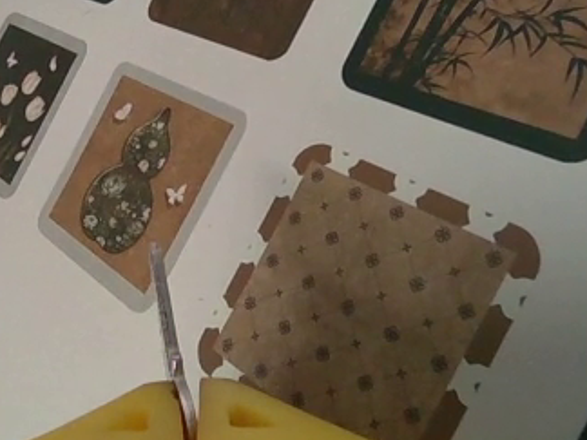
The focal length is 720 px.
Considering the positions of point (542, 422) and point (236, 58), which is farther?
point (236, 58)

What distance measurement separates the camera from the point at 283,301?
105mm

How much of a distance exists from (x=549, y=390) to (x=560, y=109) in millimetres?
33

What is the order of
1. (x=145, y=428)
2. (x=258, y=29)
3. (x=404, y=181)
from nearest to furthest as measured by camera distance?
(x=145, y=428) < (x=404, y=181) < (x=258, y=29)

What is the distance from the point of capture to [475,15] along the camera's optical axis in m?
0.102

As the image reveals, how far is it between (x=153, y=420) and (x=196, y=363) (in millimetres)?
30

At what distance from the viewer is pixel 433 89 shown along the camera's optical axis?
10.2 cm

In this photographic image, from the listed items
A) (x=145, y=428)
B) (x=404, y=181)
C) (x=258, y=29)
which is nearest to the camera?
(x=145, y=428)

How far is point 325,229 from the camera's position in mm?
105

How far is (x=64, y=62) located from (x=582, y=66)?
0.105m

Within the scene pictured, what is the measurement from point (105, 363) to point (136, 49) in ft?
0.201

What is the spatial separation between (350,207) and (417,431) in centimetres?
3.1

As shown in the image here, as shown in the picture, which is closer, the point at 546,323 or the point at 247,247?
the point at 546,323

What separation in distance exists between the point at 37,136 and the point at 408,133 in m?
0.085

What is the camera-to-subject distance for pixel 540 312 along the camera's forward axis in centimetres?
8.8

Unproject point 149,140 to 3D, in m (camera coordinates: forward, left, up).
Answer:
(0.129, 0.027, 0.015)

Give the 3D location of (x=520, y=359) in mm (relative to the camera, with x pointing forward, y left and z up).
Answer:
(87, -25, -15)

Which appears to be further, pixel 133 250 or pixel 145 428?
pixel 133 250

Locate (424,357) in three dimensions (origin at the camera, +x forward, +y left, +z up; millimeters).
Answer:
(93, -16, -17)

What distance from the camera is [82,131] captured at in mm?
141

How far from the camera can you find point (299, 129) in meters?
0.112

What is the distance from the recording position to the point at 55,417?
0.122 m

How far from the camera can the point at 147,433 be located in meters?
0.077
